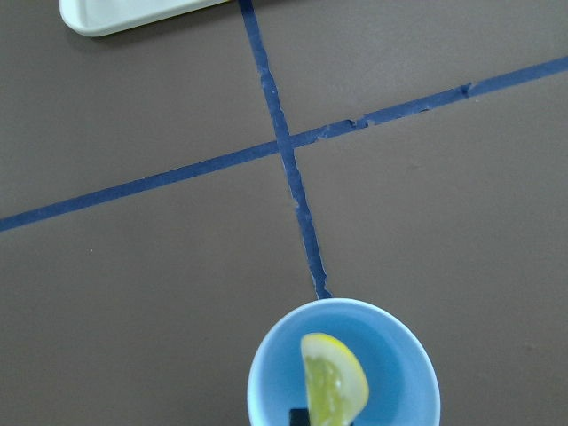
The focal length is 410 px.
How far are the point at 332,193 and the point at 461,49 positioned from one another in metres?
0.137

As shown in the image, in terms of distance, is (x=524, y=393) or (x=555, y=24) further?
(x=555, y=24)

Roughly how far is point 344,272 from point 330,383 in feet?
0.369

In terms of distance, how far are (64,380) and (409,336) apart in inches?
8.89

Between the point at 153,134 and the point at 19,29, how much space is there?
6.64 inches

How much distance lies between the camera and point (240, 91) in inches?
11.94

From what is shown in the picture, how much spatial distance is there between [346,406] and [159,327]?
159 millimetres

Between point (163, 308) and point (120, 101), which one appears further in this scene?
point (120, 101)

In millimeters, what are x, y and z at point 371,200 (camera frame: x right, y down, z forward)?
(57, -8, 270)

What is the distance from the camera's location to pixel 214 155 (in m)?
0.293

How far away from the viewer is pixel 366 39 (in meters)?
0.300

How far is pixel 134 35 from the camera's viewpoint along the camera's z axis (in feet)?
1.082

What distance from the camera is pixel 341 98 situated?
0.291 m

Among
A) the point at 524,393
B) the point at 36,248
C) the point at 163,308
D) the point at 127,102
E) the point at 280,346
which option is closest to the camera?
the point at 280,346

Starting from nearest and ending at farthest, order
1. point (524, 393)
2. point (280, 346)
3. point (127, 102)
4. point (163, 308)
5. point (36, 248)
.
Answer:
point (280, 346)
point (524, 393)
point (163, 308)
point (36, 248)
point (127, 102)

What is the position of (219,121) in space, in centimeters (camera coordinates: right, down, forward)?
(-4.8, -6.6, 30.0)

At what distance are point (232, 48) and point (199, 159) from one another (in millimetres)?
92

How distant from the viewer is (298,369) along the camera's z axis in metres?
0.199

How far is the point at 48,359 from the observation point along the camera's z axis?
0.897 ft

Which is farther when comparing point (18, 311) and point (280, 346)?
point (18, 311)

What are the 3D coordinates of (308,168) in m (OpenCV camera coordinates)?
(0.016, -0.030, 0.281)

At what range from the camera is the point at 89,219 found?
0.967 ft

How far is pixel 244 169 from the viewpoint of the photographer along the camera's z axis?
287mm
